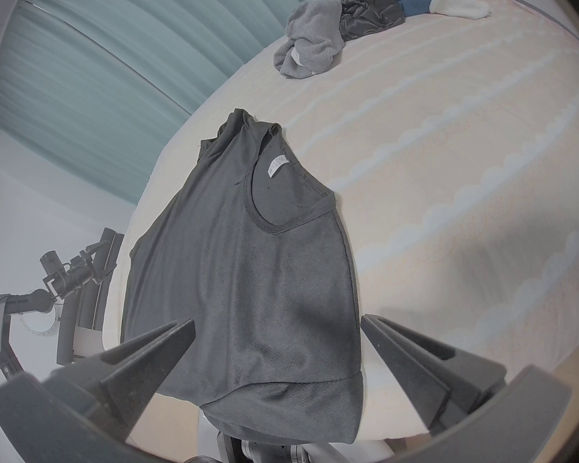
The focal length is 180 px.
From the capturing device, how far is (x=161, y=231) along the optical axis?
1.247 ft

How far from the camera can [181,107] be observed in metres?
1.201

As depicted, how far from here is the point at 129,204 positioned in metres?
1.993

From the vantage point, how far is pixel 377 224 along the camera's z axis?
0.443 ft

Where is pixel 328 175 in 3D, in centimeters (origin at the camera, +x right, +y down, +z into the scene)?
(4.0, -5.5, 17.8)

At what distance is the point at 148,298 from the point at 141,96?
5.612ft

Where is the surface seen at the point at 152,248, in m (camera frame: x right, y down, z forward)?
(-0.334, 0.043, 0.375)

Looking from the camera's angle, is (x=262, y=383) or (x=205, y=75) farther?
(x=205, y=75)

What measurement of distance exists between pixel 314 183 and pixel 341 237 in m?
0.064

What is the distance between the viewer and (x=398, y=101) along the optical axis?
16.1cm

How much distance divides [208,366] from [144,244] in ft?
1.458

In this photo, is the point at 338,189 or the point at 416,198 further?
the point at 338,189

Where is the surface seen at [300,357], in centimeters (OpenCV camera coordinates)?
(1.0, 9.0, 11.6)

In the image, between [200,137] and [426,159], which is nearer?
[426,159]

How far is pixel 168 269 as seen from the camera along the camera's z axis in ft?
0.950

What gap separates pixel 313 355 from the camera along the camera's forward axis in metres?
0.112

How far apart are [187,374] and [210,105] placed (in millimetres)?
1025

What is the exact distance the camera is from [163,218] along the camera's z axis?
15.78 inches

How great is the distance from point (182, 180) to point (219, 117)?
0.248 meters

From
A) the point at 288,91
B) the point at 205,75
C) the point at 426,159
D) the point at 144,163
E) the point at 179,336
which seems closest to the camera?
the point at 179,336

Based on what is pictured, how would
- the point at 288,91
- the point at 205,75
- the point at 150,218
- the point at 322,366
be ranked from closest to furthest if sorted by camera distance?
1. the point at 322,366
2. the point at 288,91
3. the point at 150,218
4. the point at 205,75

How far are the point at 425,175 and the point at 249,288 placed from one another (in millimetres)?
181

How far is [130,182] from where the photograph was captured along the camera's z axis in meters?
1.734
